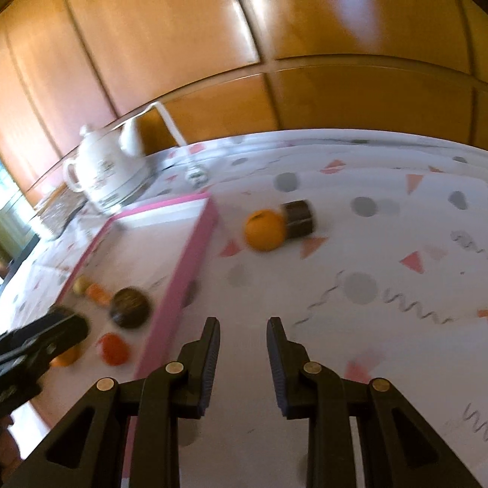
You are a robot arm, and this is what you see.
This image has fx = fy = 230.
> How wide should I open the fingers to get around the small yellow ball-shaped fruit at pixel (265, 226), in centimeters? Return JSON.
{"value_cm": 3.8}
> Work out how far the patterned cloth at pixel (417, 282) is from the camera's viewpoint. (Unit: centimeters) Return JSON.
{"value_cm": 15.7}
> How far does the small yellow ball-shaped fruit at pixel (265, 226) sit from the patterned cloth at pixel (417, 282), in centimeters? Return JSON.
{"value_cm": 14.7}
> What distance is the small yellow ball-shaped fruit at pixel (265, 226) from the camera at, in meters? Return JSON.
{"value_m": 0.205}
